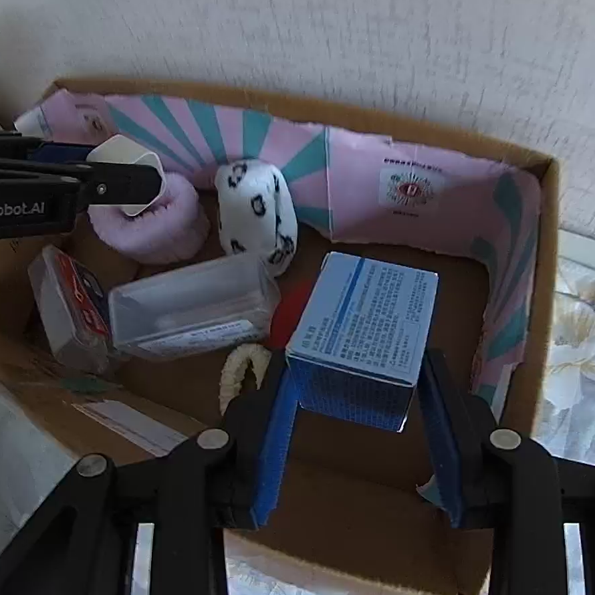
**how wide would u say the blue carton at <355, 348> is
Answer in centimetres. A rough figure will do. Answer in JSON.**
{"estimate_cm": 3}

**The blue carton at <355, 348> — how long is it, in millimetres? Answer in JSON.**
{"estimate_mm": 49}

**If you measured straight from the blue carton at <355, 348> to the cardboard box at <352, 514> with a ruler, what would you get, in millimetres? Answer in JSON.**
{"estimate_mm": 80}

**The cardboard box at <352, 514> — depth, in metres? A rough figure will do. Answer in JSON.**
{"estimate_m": 0.13}

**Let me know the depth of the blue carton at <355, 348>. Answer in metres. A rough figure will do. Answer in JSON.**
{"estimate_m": 0.10}

